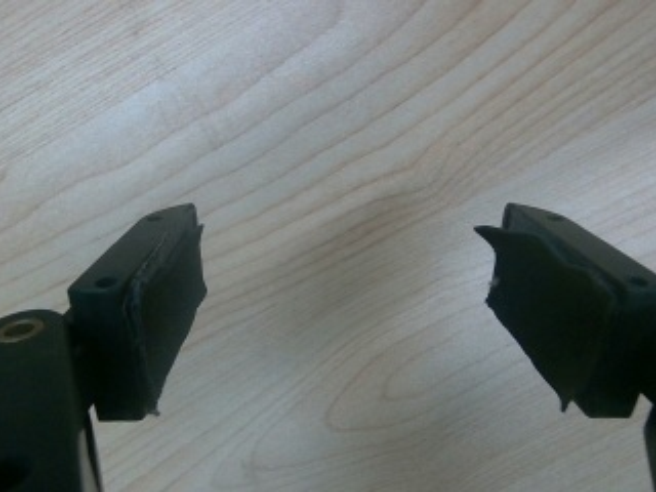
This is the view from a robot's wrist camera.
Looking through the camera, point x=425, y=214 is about 14.9 centimeters away.
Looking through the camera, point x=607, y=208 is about 14.7 centimeters away.
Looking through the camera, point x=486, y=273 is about 14.9 centimeters away.
